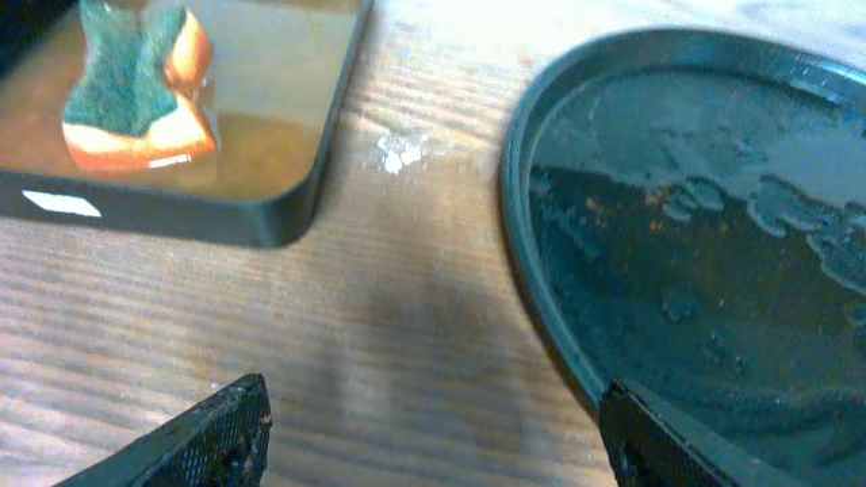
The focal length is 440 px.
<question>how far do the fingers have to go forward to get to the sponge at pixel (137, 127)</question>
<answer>12.5 centimetres</answer>
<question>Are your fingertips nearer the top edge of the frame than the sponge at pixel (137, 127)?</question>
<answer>no</answer>
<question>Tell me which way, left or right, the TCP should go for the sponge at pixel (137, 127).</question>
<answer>left</answer>
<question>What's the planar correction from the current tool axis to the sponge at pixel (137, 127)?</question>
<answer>13.2 centimetres left, then 3.4 centimetres up</answer>
